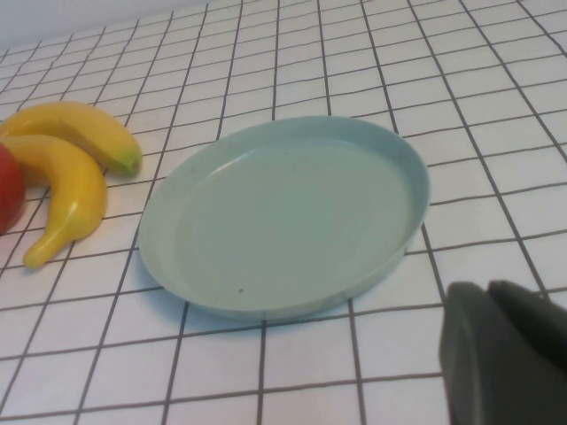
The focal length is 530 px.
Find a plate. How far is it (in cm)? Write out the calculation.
Position in the image: (288, 216)
Edges: (143, 258), (428, 180)
Span in pixels = √((428 - 143)² + (258 - 180)²) = 295 px
Real span ≈ 18.0 cm
Depth = focal length · real span / span in pixels = 530 · 18.0 / 295 = 32.3 cm
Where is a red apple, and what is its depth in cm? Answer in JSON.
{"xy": [14, 181], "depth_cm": 40.0}
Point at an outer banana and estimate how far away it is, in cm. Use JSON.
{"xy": [50, 159], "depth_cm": 40.3}
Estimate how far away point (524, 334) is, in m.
0.091
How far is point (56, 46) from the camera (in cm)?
70.1
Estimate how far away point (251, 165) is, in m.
0.396
